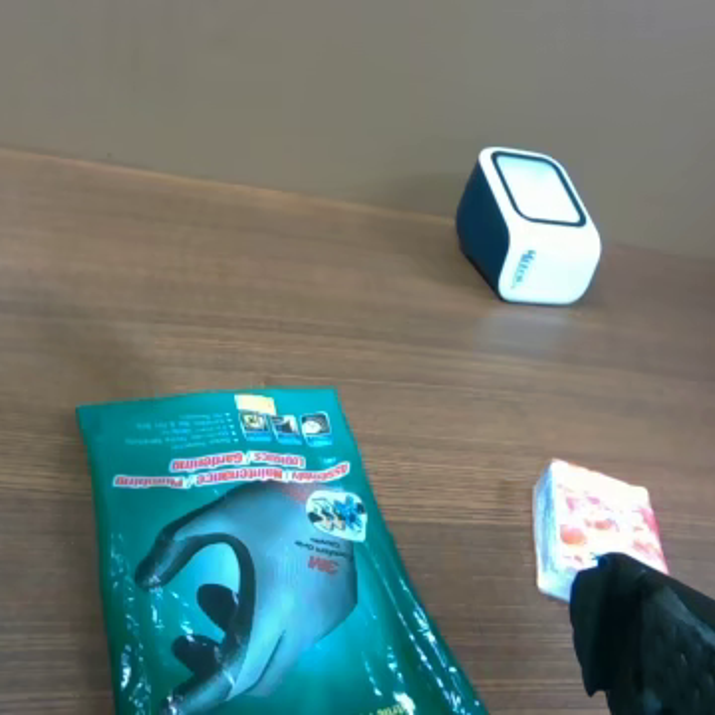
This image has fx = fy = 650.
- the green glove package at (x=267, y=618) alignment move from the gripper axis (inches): left by 0.3 / down by 4.9
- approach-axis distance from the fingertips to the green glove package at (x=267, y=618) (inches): 4.2
